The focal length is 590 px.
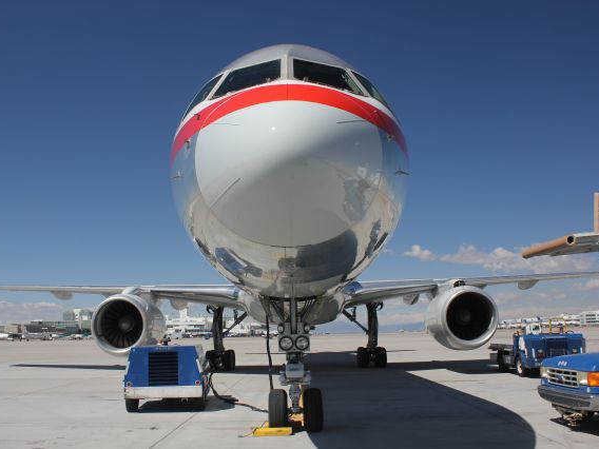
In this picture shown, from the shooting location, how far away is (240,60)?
18.6 ft

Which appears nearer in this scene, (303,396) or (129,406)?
(303,396)

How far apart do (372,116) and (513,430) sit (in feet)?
14.1

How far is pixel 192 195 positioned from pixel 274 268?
1000 millimetres

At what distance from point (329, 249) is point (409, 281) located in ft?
31.1

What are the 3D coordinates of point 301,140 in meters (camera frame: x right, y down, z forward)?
(0.01, -0.59, 4.13)

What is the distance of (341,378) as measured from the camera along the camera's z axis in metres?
13.1

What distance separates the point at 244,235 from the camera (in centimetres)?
466

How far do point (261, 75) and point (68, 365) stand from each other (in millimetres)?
17129

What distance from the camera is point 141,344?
10.9 meters

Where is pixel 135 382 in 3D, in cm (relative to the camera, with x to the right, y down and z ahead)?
(-254, 244, 905)

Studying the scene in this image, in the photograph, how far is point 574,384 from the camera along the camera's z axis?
6920mm

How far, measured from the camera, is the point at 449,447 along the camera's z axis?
5.99 m

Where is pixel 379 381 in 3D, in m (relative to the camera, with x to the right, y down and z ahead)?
(1.70, 3.34, 12.52)

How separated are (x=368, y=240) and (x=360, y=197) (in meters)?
0.71

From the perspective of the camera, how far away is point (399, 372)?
14.4 m

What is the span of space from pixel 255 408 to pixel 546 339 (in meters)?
7.22

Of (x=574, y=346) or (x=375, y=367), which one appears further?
(x=375, y=367)

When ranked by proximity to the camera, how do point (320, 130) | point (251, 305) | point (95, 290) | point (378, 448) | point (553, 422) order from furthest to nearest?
1. point (95, 290)
2. point (251, 305)
3. point (553, 422)
4. point (378, 448)
5. point (320, 130)

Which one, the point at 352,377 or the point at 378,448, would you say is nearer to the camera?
the point at 378,448

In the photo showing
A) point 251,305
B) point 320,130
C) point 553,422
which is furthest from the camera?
point 251,305

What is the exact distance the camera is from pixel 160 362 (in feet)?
30.6

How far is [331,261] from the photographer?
5.23 meters
